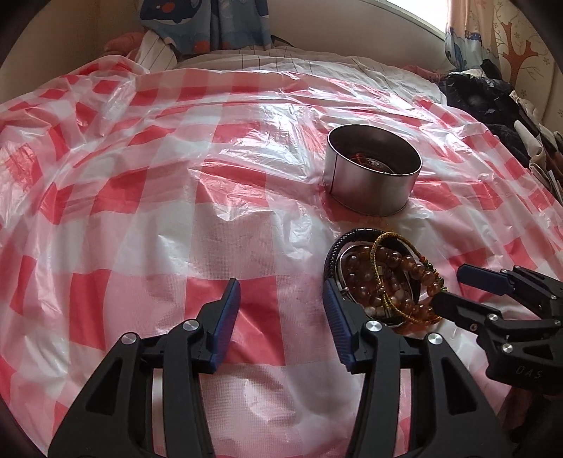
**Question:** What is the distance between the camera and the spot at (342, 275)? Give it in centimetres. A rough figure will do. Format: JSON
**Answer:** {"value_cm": 13}

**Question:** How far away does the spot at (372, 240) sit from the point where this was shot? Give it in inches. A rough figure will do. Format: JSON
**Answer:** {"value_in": 6}

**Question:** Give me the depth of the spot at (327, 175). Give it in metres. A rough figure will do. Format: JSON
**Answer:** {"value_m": 0.20}

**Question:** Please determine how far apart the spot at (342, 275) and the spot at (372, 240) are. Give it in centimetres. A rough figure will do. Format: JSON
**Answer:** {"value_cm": 4}

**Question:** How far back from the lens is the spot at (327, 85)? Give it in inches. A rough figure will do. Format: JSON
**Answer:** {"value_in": 17}

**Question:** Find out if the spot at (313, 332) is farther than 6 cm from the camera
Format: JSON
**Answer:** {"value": true}

